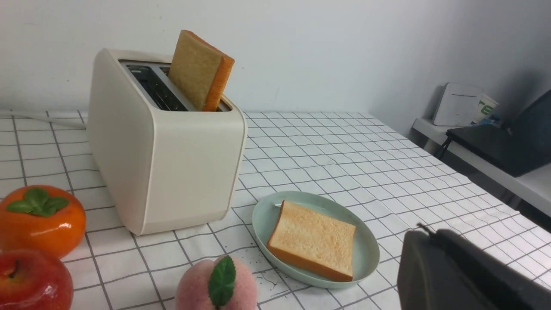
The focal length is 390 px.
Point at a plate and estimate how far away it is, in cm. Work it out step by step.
Pixel: (267, 211)
Endpoints: (252, 215), (377, 265)
Size in the image = √((377 − 252)² + (265 − 215)²) = 135 px
Physical size ≈ 18.3 cm
Depth = focal length × physical size ÷ size in the image = 390 × 18.3 ÷ 135 = 52.9 cm
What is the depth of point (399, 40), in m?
1.051
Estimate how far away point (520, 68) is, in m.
1.484
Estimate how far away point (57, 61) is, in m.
0.649
